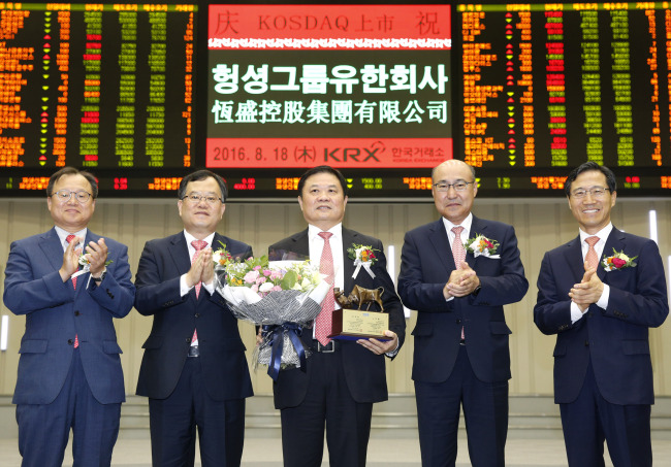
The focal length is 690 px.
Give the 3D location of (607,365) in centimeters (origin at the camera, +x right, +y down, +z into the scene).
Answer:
(106, 51, 267)

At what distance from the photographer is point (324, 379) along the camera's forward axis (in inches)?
103

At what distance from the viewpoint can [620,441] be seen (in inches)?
102

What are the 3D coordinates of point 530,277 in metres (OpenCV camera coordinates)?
(1.55, 0.35, 5.46)

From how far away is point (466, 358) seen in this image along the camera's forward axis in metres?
2.70

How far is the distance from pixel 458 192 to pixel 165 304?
1.28m

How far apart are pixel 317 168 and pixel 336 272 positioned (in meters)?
0.49

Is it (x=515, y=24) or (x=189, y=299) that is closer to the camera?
(x=189, y=299)

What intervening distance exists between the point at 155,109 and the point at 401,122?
68.7 inches

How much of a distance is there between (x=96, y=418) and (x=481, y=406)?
1.47m

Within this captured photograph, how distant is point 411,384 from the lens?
543 cm

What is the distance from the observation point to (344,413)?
2586 mm

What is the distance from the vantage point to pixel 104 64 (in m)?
4.91

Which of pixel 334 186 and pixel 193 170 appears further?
pixel 193 170

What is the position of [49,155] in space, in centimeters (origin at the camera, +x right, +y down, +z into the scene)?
(-201, -55, 483)

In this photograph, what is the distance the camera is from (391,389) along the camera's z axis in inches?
215

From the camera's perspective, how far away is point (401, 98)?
488 cm

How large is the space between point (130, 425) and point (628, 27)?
474cm

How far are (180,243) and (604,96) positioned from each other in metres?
3.34

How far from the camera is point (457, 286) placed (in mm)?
2578

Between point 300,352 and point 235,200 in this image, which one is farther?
point 235,200
